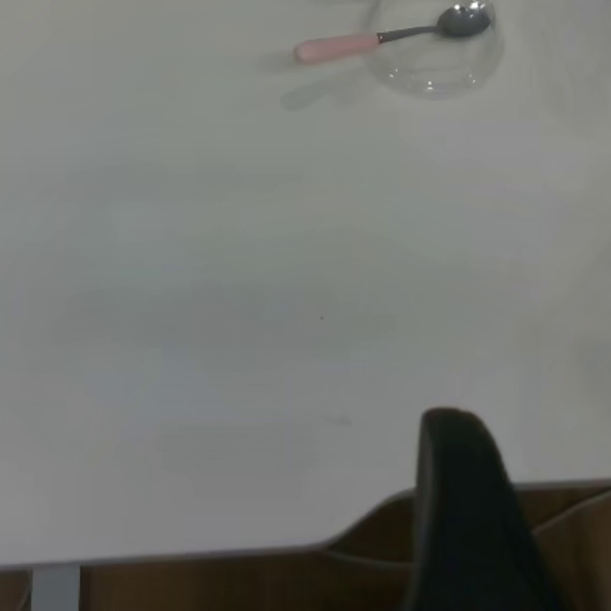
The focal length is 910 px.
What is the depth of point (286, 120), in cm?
54.9
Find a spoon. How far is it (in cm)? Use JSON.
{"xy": [461, 21], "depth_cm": 57.0}
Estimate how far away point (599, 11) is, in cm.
58.0
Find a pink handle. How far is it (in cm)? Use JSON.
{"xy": [331, 48], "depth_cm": 56.9}
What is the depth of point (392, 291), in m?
0.503
